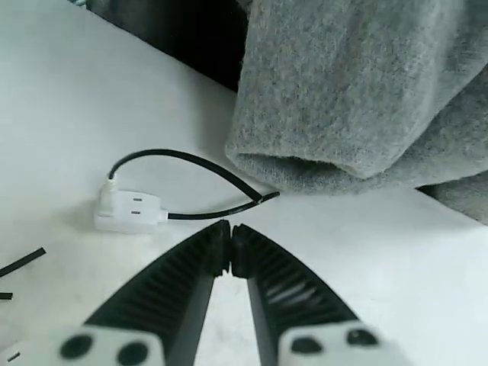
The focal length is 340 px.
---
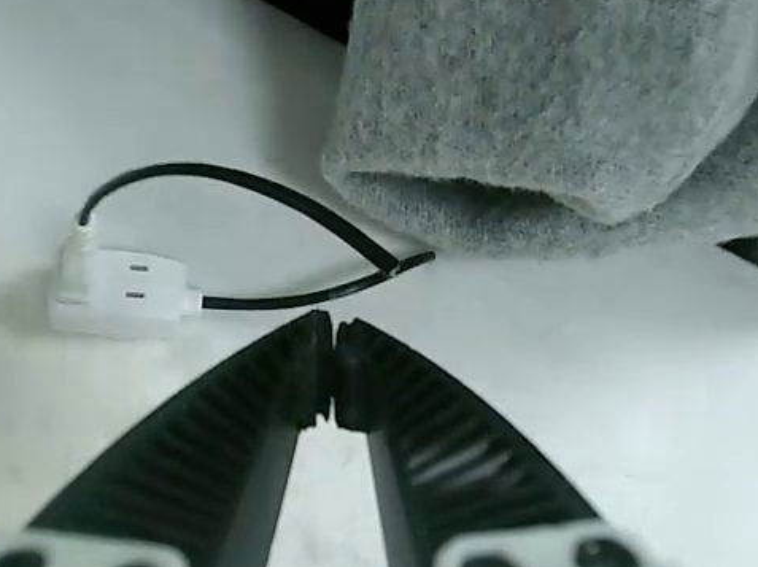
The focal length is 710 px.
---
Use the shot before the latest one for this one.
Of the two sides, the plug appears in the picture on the left.
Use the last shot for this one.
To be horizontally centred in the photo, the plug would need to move right.
